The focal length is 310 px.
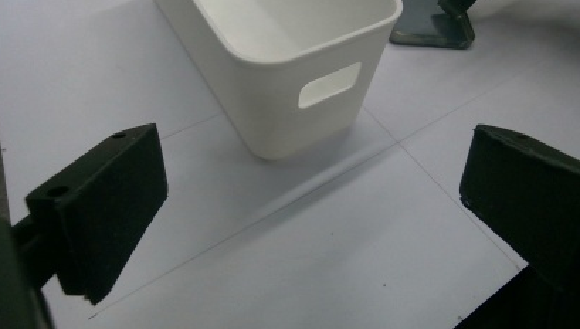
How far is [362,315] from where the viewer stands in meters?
0.167

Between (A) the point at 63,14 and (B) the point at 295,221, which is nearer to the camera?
(B) the point at 295,221

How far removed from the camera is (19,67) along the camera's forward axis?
0.262 metres

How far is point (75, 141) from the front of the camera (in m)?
0.224

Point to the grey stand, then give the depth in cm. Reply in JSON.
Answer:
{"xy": [431, 24], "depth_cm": 29.6}

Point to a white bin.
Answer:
(291,56)

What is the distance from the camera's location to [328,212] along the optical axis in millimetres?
199

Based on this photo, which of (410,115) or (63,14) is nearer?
(410,115)

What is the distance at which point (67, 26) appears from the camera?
0.292 meters

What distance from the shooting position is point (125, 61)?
26.8 centimetres

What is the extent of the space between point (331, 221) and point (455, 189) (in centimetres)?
9.0

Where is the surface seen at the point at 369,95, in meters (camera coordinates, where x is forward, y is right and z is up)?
(0.252, 0.065, 0.057)

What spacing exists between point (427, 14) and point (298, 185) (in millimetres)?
234

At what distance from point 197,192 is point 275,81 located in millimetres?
99

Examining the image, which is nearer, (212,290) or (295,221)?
(212,290)

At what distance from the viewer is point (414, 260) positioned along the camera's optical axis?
7.22 inches

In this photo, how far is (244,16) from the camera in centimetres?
29.9

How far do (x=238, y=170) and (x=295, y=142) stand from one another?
4.4cm

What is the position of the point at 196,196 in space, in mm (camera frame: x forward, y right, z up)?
(203, -61, -21)
